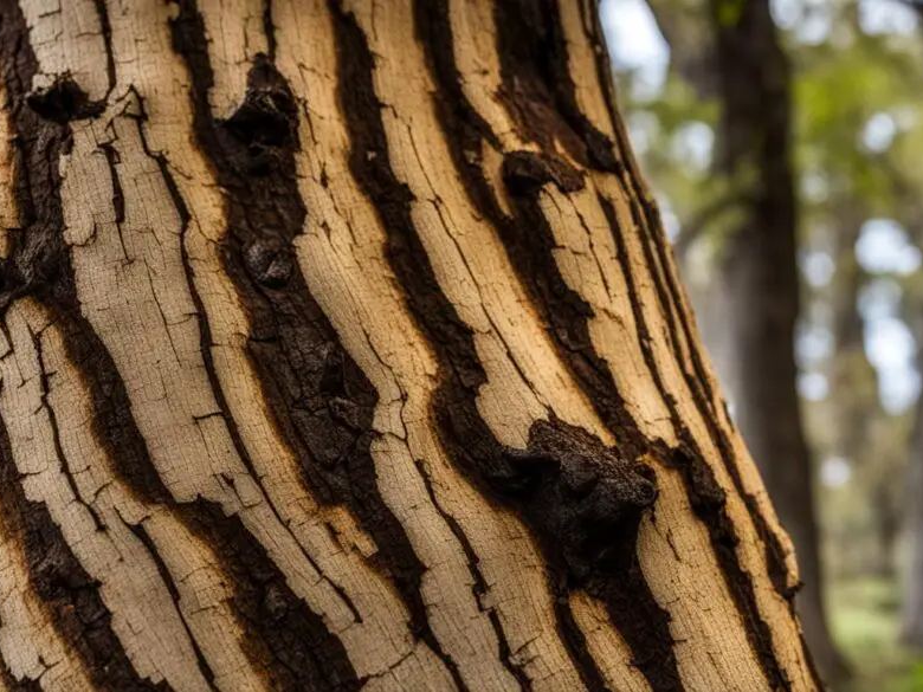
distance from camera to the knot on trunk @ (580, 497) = 80.1 centimeters
